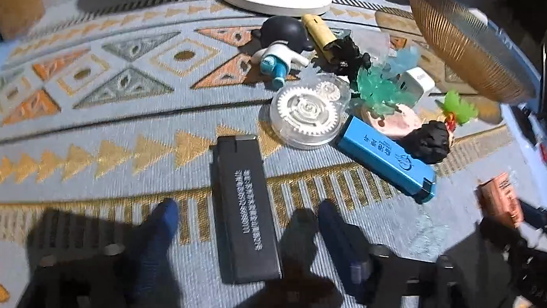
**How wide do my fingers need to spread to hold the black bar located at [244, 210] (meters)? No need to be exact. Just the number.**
0.03

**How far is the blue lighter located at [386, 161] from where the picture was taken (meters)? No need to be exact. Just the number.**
0.14

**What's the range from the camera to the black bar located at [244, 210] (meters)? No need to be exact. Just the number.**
0.12

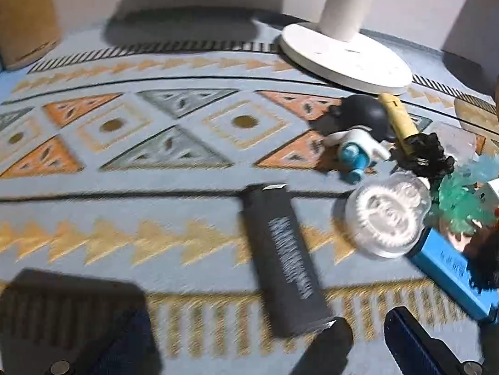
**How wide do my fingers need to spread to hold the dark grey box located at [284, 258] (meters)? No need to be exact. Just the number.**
0.03

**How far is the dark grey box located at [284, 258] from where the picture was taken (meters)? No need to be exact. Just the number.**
0.13

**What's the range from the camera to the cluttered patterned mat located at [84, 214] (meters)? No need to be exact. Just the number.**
0.14

